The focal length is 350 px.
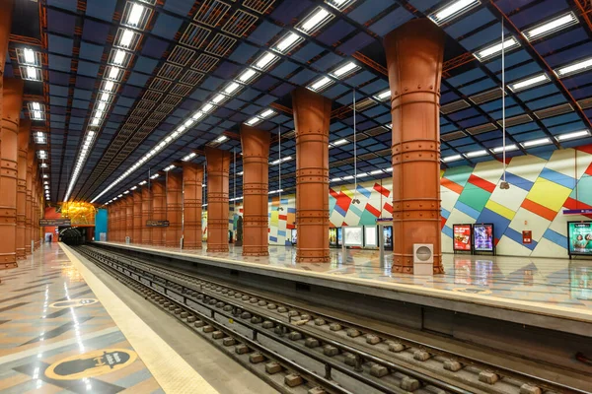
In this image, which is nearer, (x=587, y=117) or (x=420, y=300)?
(x=420, y=300)

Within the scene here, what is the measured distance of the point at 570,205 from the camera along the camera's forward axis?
64.8 feet

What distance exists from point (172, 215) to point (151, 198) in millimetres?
10153

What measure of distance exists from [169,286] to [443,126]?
16469mm

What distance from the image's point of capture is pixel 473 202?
24234mm

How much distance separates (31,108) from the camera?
18.4 m

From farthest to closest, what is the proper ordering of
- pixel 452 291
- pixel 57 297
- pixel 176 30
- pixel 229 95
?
pixel 229 95
pixel 176 30
pixel 57 297
pixel 452 291

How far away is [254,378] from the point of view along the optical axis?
564cm

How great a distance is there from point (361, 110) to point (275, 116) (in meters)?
4.67

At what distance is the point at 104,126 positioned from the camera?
70.8ft

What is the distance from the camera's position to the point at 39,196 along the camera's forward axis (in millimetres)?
45094

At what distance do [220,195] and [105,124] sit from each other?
30.0 ft

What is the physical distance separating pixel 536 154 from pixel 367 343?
20.1 metres

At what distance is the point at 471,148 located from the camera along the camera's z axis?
73.3 ft

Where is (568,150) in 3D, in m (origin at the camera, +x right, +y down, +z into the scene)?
(15.67, -2.69, 20.17)

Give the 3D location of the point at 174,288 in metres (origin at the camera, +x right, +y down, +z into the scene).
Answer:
(-5.31, 3.97, 15.29)

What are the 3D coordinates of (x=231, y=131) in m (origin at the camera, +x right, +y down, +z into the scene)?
(-4.17, -4.23, 22.64)

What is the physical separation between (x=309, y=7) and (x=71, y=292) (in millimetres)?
10879

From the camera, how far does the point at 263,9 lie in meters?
10.2

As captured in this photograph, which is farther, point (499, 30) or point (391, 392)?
point (499, 30)

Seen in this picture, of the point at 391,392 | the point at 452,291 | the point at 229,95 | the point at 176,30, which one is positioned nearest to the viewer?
the point at 391,392

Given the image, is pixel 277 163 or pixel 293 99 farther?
pixel 277 163

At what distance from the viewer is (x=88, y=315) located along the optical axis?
7.48 m
